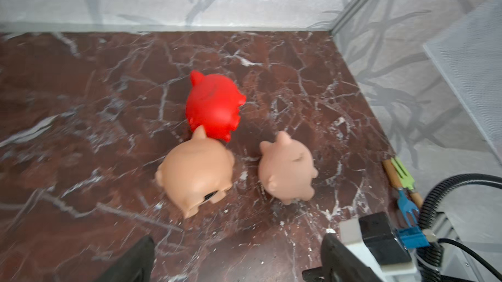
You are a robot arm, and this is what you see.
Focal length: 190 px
### How far across, left or right, is the peach-tan plastic piggy bank at column 287, row 171 from the jaws, in m? Positive means right.
+0.094

### Could you estimate how far the peach-tan plastic piggy bank at column 287, row 171 is from the camera, in m?
0.335

